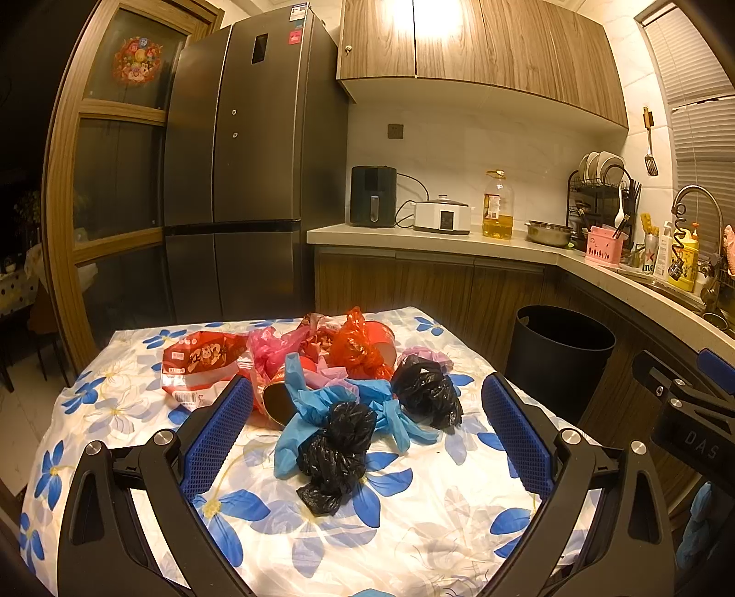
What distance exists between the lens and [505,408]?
91 mm

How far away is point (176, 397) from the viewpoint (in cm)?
27.9

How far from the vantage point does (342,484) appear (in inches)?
8.18

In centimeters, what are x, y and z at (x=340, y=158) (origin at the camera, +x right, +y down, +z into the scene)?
(-13.0, -73.0, 133.2)

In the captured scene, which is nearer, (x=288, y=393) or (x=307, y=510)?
(x=307, y=510)

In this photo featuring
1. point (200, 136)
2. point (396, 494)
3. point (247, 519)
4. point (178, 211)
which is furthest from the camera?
point (178, 211)

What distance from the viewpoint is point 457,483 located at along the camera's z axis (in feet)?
0.778

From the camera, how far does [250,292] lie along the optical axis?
1034 millimetres

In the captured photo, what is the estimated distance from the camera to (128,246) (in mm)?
891

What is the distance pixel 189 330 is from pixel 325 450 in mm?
452

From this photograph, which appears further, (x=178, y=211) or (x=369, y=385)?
(x=178, y=211)

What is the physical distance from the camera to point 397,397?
1.054ft

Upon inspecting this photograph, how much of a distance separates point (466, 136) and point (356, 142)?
615mm

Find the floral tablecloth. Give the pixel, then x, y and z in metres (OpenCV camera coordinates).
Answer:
(414, 528), at (0.043, 0.202, 0.189)

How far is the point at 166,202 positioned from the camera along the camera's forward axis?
0.995 m

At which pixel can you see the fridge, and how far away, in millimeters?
(239, 175), 892 millimeters

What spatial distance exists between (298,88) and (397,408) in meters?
1.012

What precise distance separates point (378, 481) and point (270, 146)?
99.3 centimetres

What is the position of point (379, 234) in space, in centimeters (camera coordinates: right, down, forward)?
(5.1, -23.5, 100.2)
